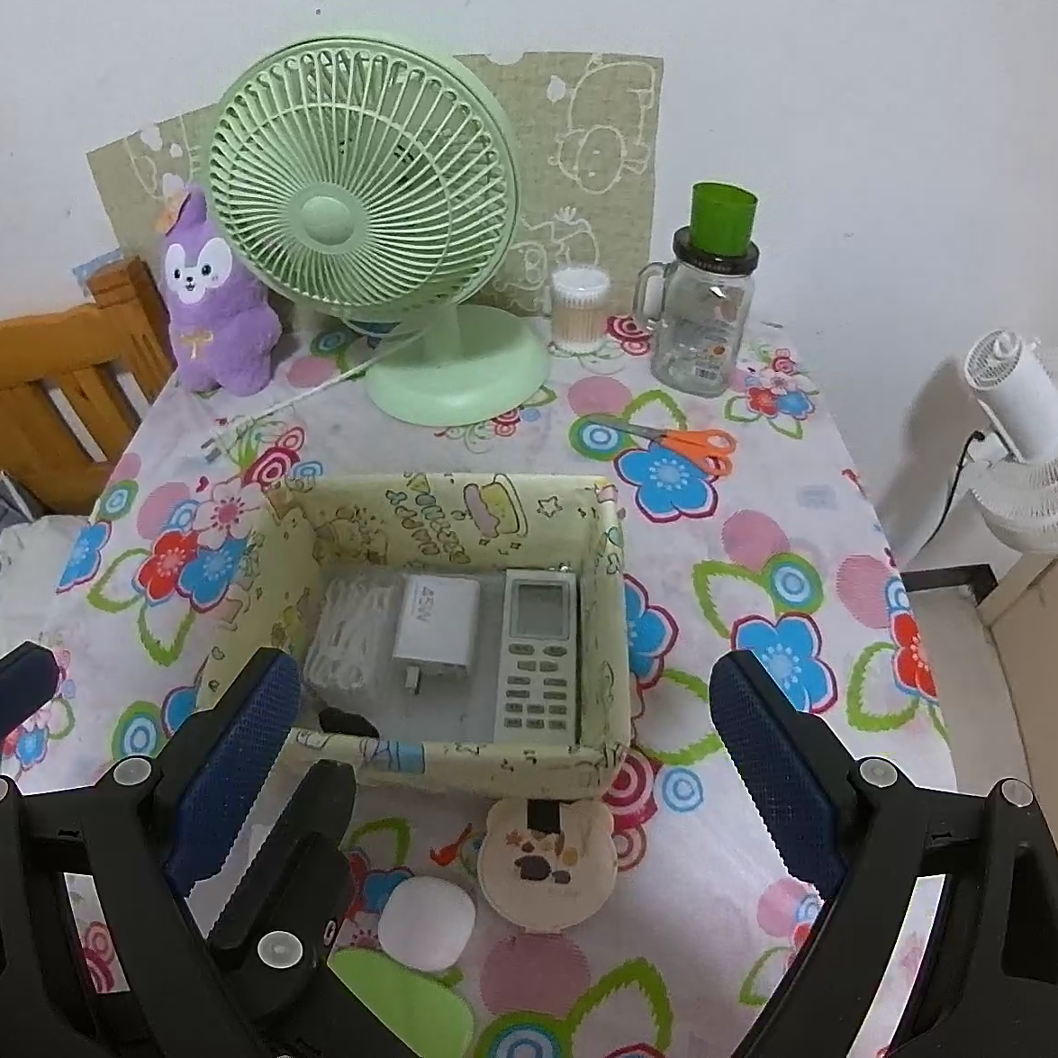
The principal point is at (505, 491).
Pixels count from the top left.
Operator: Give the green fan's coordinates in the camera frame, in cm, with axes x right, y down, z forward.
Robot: (-7.9, -18.7, 25.5)
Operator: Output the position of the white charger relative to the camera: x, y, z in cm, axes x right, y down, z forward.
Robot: (-4.0, 7.0, 31.3)
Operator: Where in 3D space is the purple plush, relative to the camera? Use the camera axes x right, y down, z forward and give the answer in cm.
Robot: (-26.9, -17.0, 46.9)
